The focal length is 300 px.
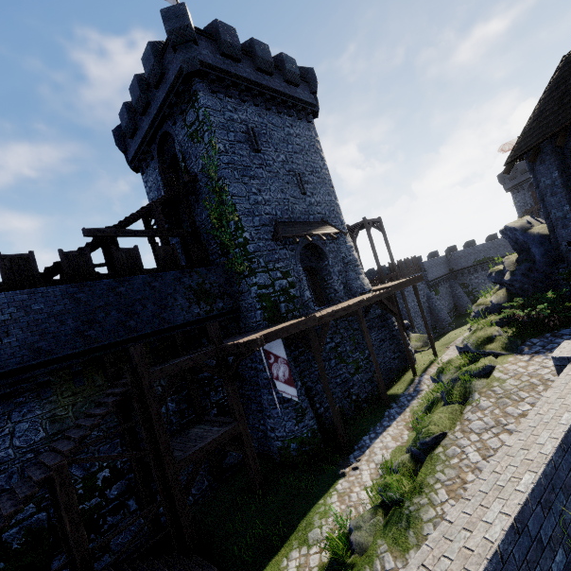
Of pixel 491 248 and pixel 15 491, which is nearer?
pixel 15 491

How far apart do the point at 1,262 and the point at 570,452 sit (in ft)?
52.5

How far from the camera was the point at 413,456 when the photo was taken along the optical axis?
30.1 feet

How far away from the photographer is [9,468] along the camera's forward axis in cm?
962

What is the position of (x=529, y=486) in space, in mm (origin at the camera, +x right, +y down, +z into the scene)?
(2562, 2110, 3098)

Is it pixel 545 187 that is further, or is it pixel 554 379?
pixel 545 187

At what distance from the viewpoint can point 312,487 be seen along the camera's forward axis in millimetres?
11244

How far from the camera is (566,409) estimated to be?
13.7ft

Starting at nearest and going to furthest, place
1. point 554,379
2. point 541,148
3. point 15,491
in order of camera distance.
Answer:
1. point 15,491
2. point 554,379
3. point 541,148

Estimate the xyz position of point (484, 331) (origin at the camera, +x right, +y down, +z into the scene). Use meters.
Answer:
(9.28, 2.15, 13.95)

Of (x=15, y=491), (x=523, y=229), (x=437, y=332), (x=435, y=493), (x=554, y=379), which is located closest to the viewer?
(x=435, y=493)

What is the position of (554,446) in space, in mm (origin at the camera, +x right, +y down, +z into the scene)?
(3227, 1937, 3550)

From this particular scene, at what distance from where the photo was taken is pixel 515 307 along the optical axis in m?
13.2

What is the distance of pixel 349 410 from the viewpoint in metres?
16.3

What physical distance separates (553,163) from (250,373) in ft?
54.9

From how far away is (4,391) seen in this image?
9.74 meters

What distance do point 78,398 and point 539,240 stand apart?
70.6 feet

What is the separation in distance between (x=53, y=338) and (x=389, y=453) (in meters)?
13.3

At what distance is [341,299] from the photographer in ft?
65.1

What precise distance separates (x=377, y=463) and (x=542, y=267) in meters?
12.0

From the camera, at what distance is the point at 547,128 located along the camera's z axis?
1251 centimetres

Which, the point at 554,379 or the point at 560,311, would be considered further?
the point at 560,311

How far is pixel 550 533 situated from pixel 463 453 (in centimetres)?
583
